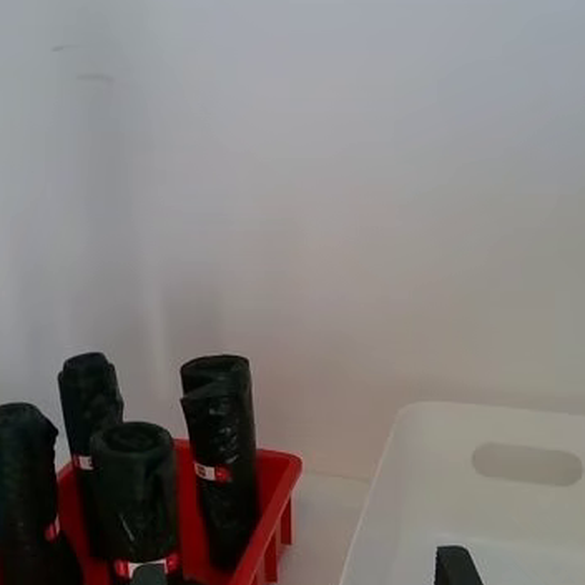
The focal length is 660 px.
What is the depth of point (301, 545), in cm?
52.2
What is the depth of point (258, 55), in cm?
50.1
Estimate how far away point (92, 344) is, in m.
0.645
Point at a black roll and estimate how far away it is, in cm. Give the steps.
Position in the image: (216, 383)
Opposite edges: (195, 465), (255, 460)
Size in pixels = √((255 - 195)² + (465 - 460)²) = 60 px
Real size ≈ 4.1 cm
Depth = focal length · real size / size in pixels = 660 · 4.1 / 60 = 45.1 cm
